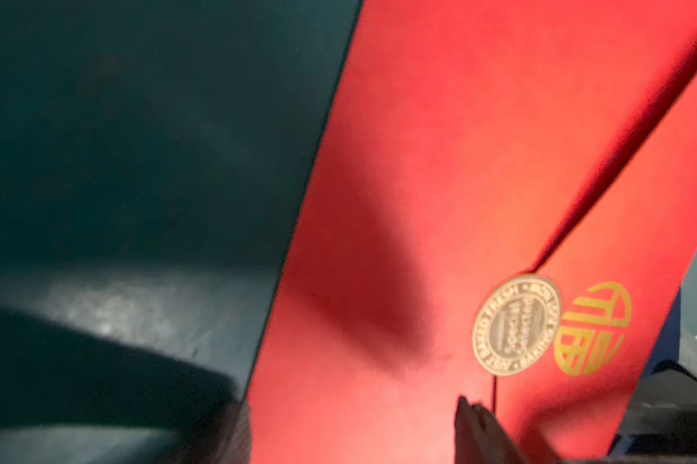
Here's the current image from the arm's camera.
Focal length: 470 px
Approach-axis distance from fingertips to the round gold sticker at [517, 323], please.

1.8 centimetres

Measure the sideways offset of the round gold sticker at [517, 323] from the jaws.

right: 3.7 centimetres

